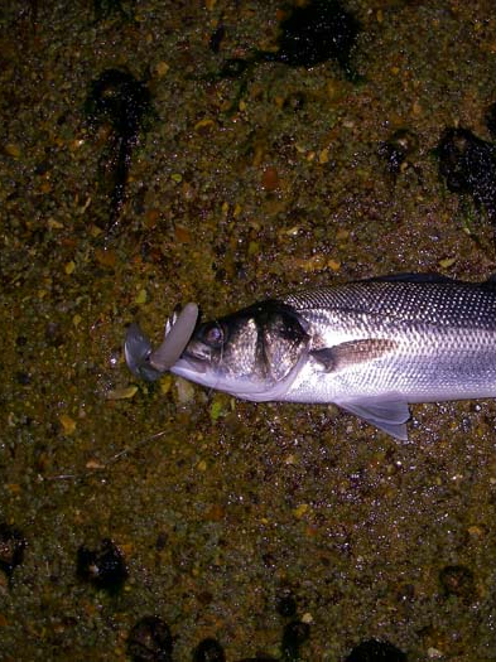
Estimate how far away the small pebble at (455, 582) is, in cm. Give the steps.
Opposite edges: (439, 582), (475, 582)
Real size ≈ 2.8 cm
Apparent size = 475 - 439 = 36 px
Focal length ≈ 970 px
Distance = focal length * real size / apparent size = 970 * 2.8 / 36 = 75.4 cm
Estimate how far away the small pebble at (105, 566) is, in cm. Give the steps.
Opposite edges: (107, 538), (107, 592)
Real size ≈ 4.2 cm
Apparent size = 592 - 538 = 54 px
Distance = focal length * real size / apparent size = 970 * 4.2 / 54 = 75.4 cm
